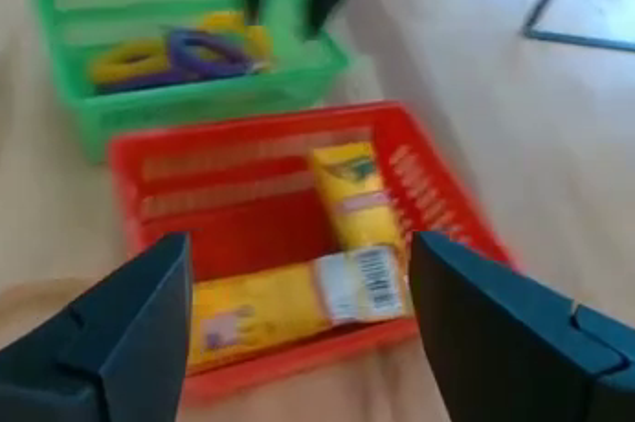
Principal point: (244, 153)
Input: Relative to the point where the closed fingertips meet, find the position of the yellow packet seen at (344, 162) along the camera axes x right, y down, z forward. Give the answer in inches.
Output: 1.3, -0.5, 7.0
